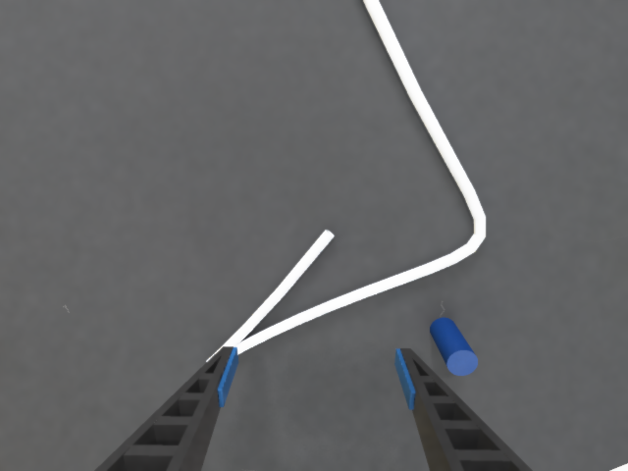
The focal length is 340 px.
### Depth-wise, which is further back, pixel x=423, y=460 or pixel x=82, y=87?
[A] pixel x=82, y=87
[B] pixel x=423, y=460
[B]

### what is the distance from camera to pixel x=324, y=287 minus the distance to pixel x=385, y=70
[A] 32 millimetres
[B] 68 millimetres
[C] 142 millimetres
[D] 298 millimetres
[A]

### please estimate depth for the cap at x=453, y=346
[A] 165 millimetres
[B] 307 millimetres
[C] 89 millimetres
[A]

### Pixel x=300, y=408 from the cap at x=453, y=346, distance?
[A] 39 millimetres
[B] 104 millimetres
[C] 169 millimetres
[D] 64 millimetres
[B]

